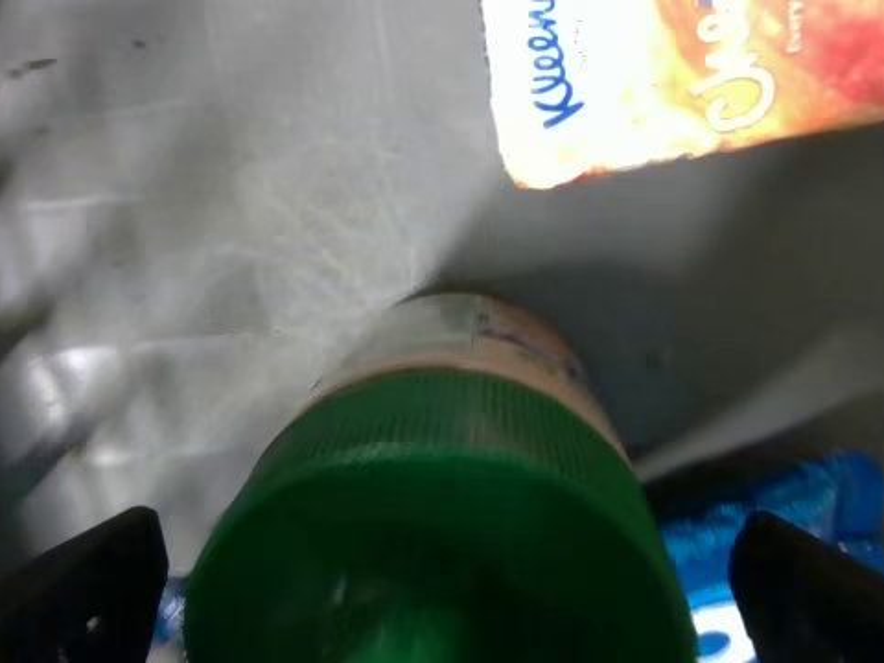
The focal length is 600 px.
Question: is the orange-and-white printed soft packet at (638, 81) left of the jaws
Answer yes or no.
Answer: no

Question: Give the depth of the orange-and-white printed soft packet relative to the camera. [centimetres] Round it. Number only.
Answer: 10

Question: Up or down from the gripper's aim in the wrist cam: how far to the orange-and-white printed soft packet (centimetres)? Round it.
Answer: up: 7

